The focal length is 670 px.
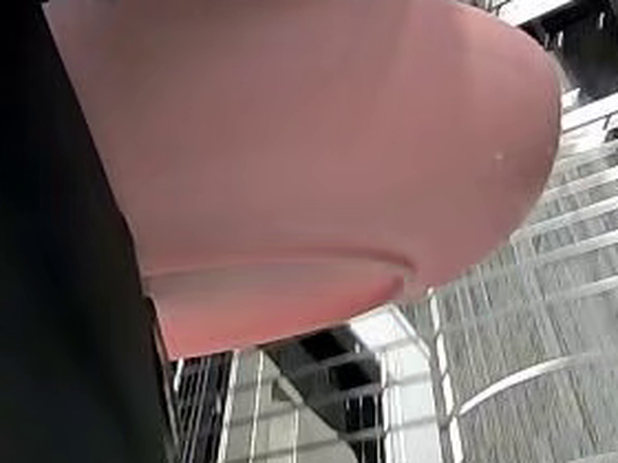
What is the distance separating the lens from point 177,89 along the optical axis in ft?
0.24

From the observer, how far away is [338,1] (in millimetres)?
80

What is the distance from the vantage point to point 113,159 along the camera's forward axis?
73 mm

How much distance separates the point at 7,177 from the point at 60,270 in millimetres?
11

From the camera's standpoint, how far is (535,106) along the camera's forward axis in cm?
10.9

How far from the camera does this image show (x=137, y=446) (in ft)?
0.26

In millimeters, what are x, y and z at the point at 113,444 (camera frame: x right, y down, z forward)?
(-22, 24, 76)

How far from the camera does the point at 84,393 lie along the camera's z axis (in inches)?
2.69

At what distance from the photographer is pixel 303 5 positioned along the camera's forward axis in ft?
0.25

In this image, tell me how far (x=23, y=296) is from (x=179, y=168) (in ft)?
0.09

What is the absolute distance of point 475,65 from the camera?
98 millimetres

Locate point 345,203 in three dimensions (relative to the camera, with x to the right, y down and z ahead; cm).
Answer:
(0.5, -0.4, 9.6)

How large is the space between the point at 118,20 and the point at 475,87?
54mm

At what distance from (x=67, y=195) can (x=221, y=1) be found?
0.03 meters

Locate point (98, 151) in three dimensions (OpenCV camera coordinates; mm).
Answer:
(-22, -8, 67)

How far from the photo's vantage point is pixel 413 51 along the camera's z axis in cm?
9.1
